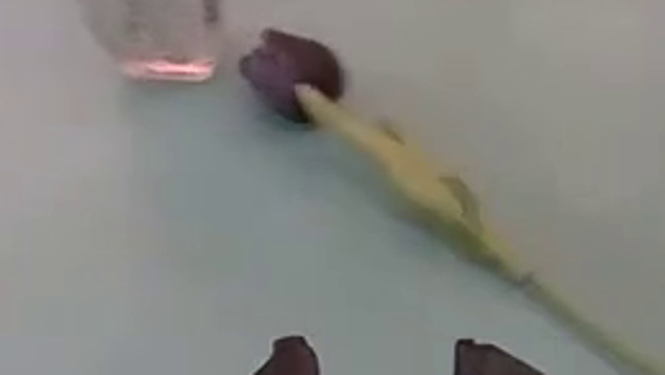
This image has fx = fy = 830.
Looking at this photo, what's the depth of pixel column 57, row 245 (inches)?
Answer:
Around 12.4 inches
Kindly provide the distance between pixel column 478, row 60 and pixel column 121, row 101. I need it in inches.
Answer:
Around 6.6 inches
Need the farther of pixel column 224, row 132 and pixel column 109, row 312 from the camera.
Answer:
Pixel column 224, row 132
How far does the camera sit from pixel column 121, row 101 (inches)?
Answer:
Around 14.5 inches
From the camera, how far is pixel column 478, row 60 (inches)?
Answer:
Around 15.8 inches
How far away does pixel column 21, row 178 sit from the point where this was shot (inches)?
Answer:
Around 13.2 inches
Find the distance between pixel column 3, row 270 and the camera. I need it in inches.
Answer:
Around 12.0 inches
